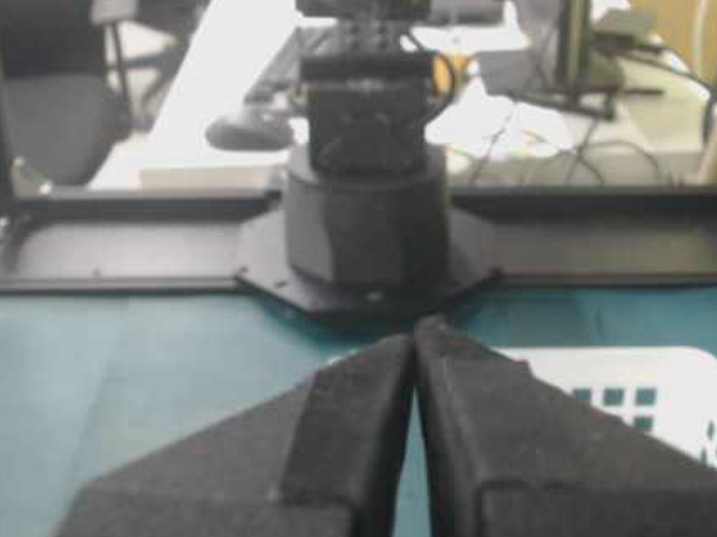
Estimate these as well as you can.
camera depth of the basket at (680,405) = 54.9 cm
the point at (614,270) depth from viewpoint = 82.0 cm
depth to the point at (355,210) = 71.5 cm
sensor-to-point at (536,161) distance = 124.5 cm
